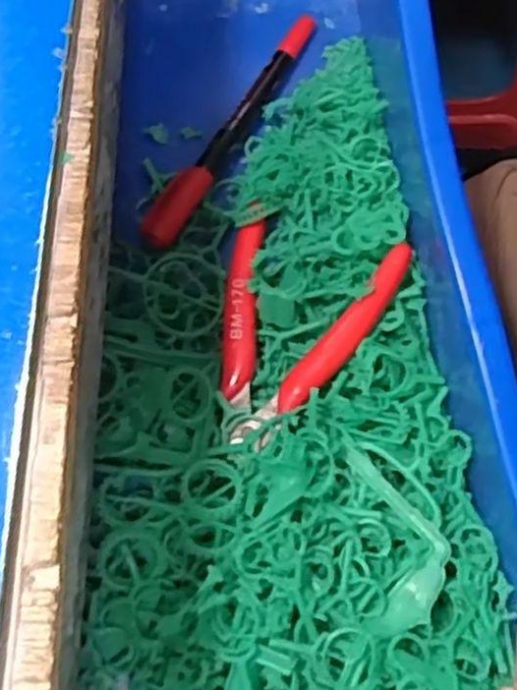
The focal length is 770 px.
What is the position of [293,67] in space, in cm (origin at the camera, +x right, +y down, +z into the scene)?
(1.7, -13.5, 36.2)

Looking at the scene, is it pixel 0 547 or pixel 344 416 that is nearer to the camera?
pixel 0 547

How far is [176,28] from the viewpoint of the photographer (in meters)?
0.371

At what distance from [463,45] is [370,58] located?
0.716 meters

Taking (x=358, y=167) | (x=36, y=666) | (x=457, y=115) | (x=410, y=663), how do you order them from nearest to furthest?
(x=36, y=666)
(x=410, y=663)
(x=358, y=167)
(x=457, y=115)

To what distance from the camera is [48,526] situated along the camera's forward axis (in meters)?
0.185

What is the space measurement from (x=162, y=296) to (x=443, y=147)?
132 millimetres

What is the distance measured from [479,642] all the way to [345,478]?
0.075 metres

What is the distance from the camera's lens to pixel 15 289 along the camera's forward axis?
19.4 cm

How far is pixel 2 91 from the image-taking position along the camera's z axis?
0.210 m

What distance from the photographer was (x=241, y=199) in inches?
13.78

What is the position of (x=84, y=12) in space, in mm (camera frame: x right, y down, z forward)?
(-51, -98, 220)

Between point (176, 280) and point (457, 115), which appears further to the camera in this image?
point (457, 115)

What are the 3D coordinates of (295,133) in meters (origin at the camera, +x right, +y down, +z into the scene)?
(0.018, -0.101, 0.359)

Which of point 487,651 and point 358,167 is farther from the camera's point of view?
point 358,167

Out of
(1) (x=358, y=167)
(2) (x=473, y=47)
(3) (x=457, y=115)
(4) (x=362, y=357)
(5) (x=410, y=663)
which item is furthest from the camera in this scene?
(2) (x=473, y=47)

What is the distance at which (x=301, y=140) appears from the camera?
0.358 meters

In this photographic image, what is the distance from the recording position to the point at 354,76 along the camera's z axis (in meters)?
0.364

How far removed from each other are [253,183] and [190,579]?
6.70 inches

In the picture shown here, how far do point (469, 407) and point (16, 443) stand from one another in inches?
7.56

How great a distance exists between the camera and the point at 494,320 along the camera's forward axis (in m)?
0.281

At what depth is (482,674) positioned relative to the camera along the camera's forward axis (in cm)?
28.2
